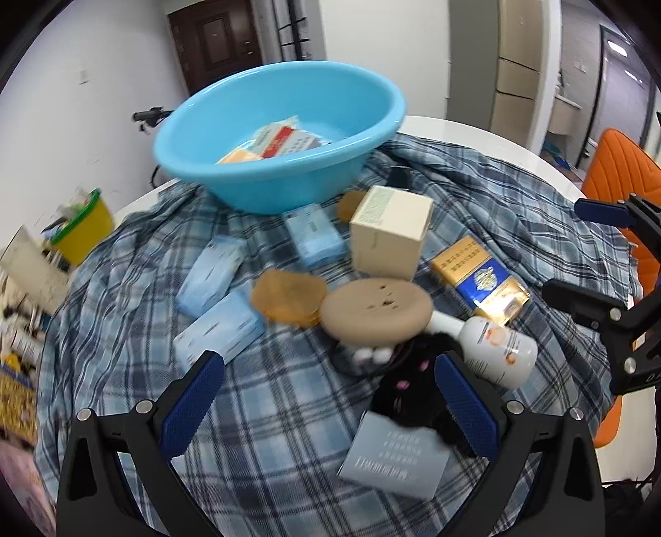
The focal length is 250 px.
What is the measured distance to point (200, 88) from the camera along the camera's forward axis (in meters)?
2.633

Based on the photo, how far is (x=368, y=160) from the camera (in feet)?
1.056

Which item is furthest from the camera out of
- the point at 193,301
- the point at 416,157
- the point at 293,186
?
the point at 416,157

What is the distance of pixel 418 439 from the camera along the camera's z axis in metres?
0.127

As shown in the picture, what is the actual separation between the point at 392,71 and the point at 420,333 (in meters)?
1.787

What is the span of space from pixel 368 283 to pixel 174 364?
183 mm

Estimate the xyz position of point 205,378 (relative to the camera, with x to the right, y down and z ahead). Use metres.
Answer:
(-0.050, 0.040, 0.087)

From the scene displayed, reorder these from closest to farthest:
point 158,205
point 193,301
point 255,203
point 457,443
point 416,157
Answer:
point 457,443 < point 193,301 < point 255,203 < point 416,157 < point 158,205

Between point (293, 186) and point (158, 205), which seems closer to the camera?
point (293, 186)

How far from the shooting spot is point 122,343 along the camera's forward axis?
0.641ft

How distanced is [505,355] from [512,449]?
11.1 centimetres

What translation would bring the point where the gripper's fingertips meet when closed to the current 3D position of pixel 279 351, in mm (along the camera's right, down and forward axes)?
(-39, 22, 59)

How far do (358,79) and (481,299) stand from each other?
1.091 ft

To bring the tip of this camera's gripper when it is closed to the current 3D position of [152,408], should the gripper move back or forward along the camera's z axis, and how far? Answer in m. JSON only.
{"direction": "back", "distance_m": 0.070}

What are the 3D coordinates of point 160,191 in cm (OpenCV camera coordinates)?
(-34.6, -17.7, 41.1)

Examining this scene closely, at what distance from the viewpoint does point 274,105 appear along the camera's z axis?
1.129 feet

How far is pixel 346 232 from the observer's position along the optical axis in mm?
271

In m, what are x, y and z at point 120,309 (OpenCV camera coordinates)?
(-0.251, 0.037, 0.225)

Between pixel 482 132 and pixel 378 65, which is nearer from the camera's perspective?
pixel 482 132

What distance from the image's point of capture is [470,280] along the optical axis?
191mm

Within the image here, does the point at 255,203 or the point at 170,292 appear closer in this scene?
the point at 170,292

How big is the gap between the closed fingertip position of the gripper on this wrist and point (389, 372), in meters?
0.046

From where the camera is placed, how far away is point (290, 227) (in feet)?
0.829

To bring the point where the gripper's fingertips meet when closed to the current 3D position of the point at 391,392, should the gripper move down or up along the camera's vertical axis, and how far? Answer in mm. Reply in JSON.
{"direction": "down", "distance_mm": 34}

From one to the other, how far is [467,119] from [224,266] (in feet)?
6.427

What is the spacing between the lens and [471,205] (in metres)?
0.250
